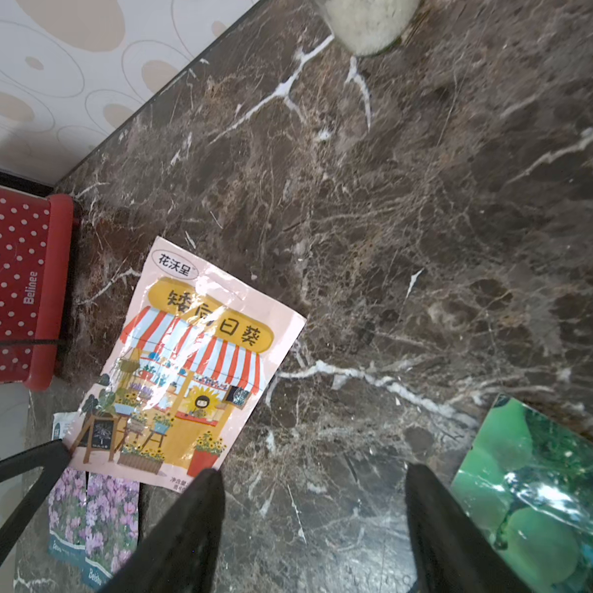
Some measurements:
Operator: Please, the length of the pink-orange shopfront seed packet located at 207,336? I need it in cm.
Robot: Somewhere around 16.7 cm.
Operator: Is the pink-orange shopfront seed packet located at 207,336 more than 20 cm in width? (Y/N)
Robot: N
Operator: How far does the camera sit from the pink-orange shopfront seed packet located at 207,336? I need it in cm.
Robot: Its depth is about 22.8 cm.
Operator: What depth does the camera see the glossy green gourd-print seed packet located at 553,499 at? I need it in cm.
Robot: Approximately 14.6 cm.
